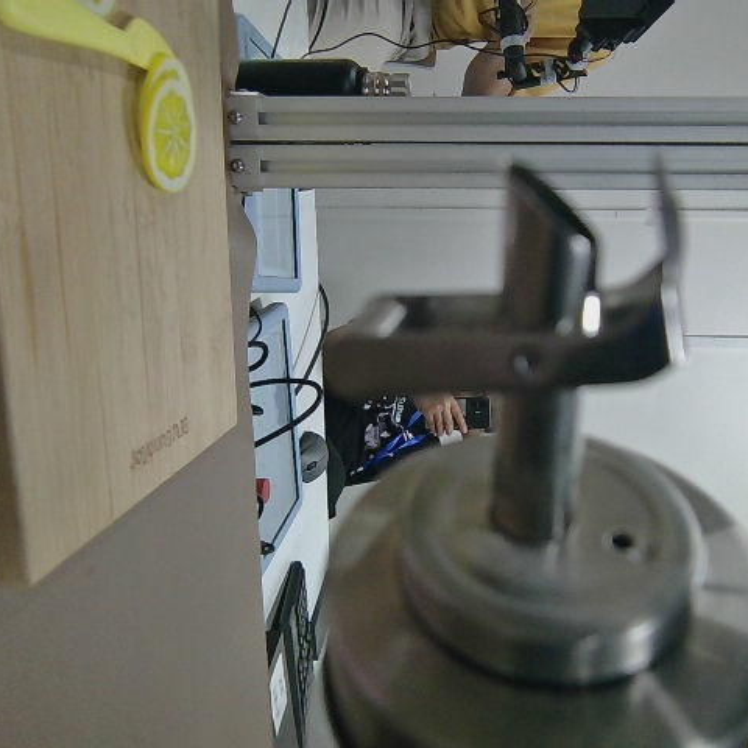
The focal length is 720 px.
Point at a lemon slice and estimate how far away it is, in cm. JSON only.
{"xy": [167, 123], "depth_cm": 37.2}
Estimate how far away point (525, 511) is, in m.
0.168
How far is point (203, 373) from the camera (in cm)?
45.2
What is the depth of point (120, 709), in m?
0.389
